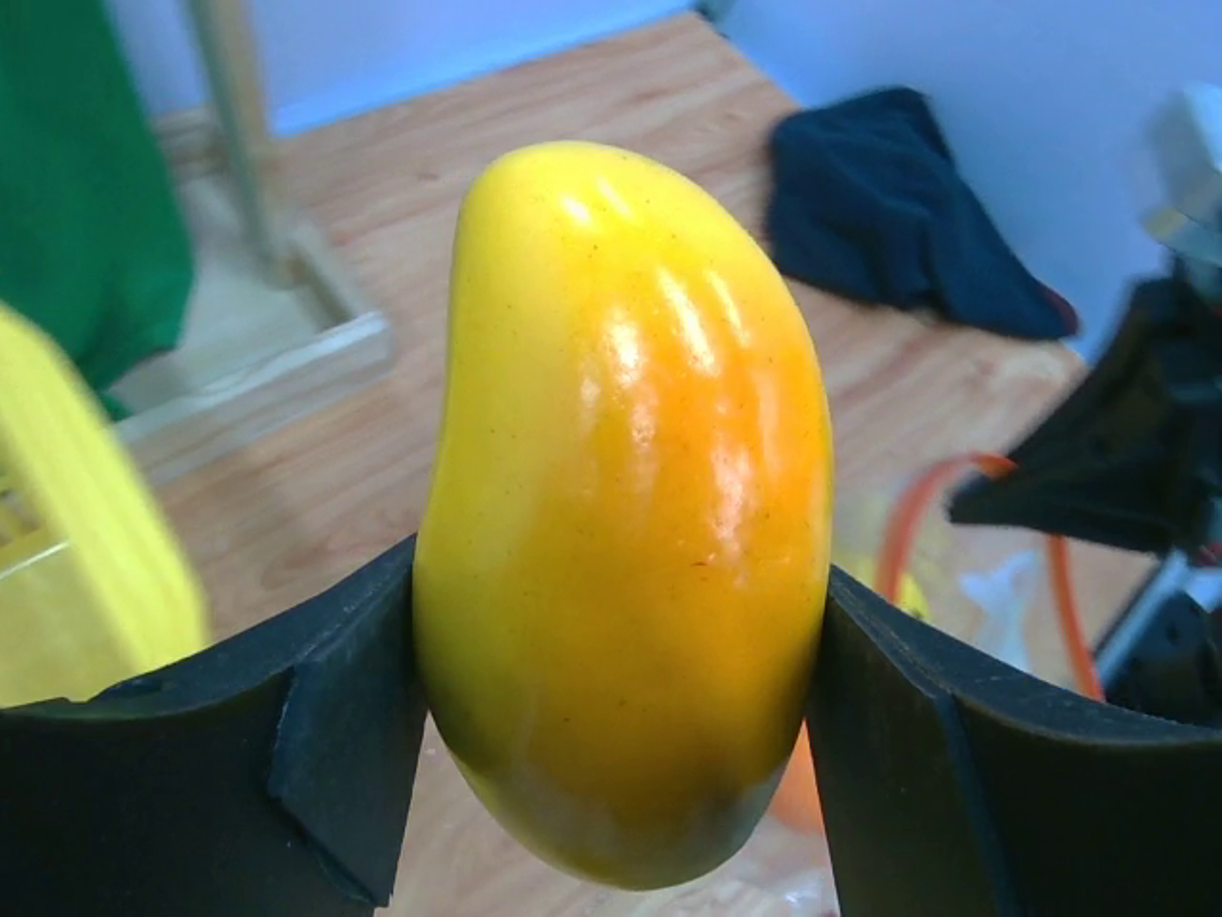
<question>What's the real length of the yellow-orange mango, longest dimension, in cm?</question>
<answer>Somewhere around 10.7 cm.</answer>
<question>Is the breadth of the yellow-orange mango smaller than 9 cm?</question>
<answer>Yes.</answer>
